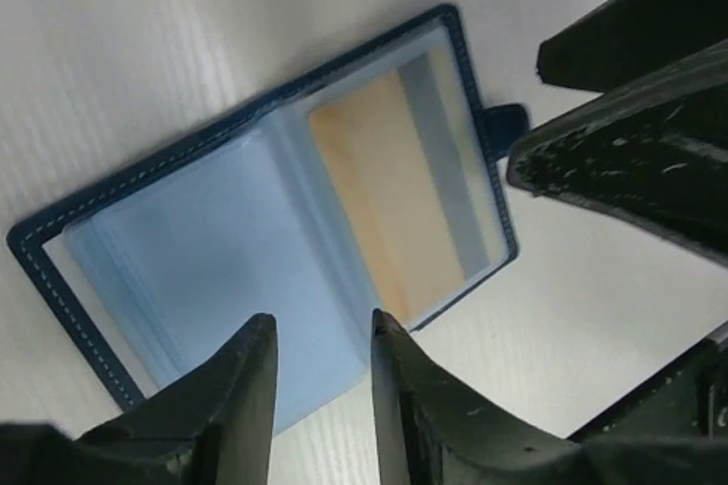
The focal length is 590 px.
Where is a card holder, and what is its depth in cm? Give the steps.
Location: (343, 198)
Opposite edges: (89, 358), (523, 131)
Apparent span = √((523 - 89)² + (358 - 131)²) = 490 px
Real span ≈ 16.8 cm
Depth = focal length × real span / apparent span = 590 × 16.8 / 490 = 20.2 cm
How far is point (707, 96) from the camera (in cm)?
11.1
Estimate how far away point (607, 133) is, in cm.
12.5
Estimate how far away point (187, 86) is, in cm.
16.5
